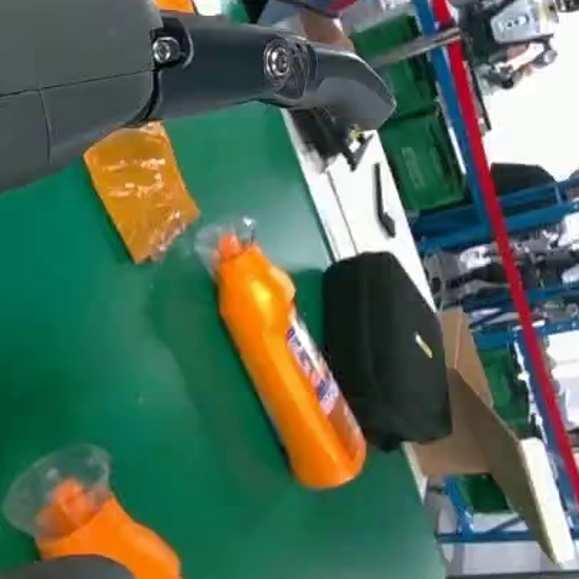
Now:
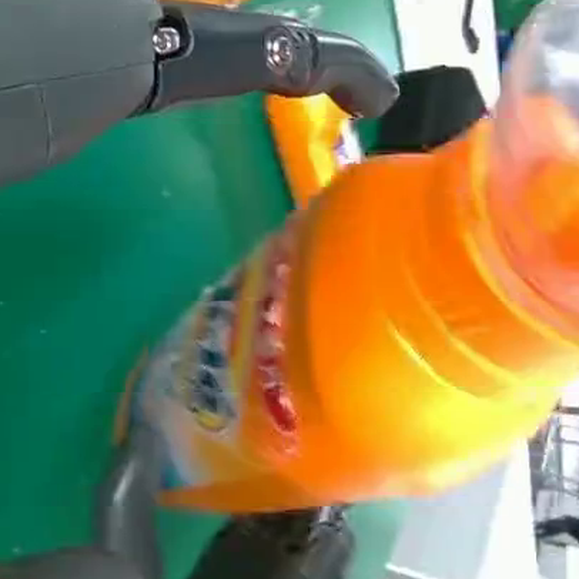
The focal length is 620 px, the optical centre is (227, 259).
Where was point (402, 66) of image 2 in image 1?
[332, 257]
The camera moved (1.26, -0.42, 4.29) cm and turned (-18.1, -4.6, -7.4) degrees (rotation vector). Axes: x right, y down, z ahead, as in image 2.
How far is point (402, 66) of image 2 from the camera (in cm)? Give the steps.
In image 1: (332, 257)
Lens distortion: small
With the camera's turn undone = (332, 257) rotated by (18.1, 4.6, 7.4) degrees = (404, 71)
Shift in y = 71 - 66 = 5 px, too small to triangulate
Depth by eye ≈ 80.5 cm
